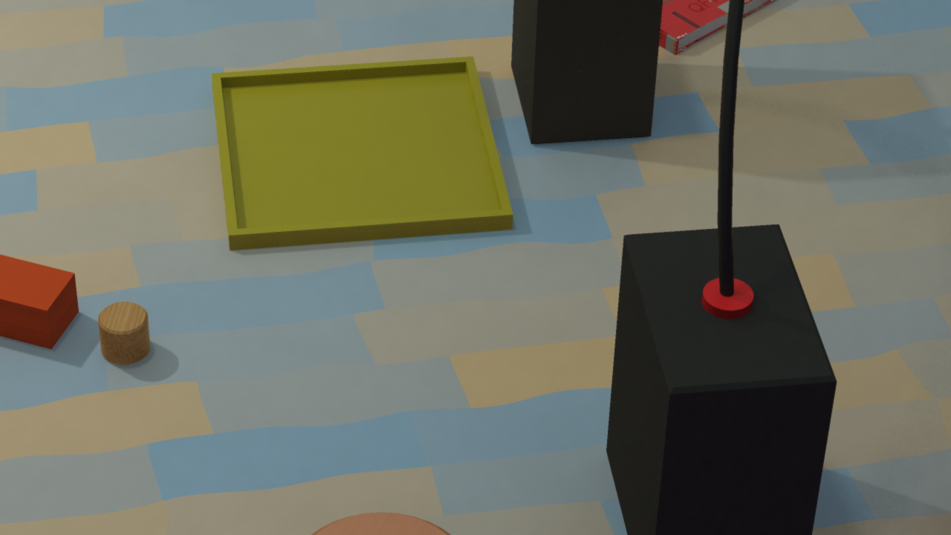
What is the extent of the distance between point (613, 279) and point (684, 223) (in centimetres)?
6.3

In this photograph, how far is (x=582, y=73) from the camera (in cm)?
134.2

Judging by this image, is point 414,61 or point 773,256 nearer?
point 773,256

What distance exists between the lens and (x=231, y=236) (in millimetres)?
1287

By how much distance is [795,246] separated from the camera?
4.289 ft

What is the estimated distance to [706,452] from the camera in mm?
1039

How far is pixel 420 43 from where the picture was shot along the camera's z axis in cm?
144.5

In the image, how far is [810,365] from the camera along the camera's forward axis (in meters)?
1.026

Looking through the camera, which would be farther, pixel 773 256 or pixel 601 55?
pixel 601 55

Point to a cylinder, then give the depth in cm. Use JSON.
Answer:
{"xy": [124, 333], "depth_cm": 120.8}

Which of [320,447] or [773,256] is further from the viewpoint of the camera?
[320,447]

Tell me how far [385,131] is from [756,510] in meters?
0.397

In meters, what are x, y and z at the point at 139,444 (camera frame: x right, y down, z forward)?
(-0.163, 0.086, 1.179)

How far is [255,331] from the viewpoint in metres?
1.244

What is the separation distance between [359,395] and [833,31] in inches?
16.84

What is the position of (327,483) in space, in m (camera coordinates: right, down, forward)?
(-0.071, 0.103, 1.162)

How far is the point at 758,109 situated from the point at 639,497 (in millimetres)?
371

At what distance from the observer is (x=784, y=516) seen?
3.515 ft
